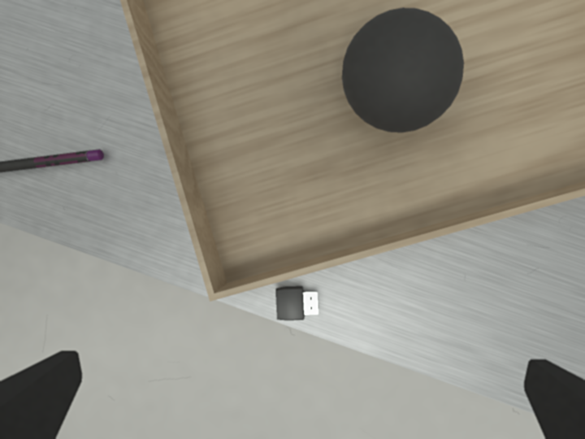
Checking: how far is the plug located at [295, 303] from my camera right now? Measure in centimeters. Tell me briefly.
Approximately 28.7 centimeters.
what correction lines the end effector up with the ball located at [402, 70]? horizontal and vertical
Measure in centimeters. Tell me briefly.
Roughly 4.7 centimeters right and 5.5 centimeters up.
How far forward is the pen located at [51, 160], measured from the fingertips along where the gripper points? Measure in centimeters. Tell me briefly.
It's 20.6 centimeters.
In this wrist-cam shot, is the tray located at [327, 169] on the left or the right side of the fingers? Tell me briefly.
Right, as far as I can tell.
Does the hand have to go higher or lower in its camera image to point at point [578, 97]? Tell me briefly.
Up.
left or right of the jaws: the pen located at [51, 160]
Tell me briefly.
I'm going with left.
side-to-side offset of the plug located at [295, 303] from fingertips
Measure in centimeters. Tell me briefly.
Roughly 0.4 centimeters left for the plug located at [295, 303].
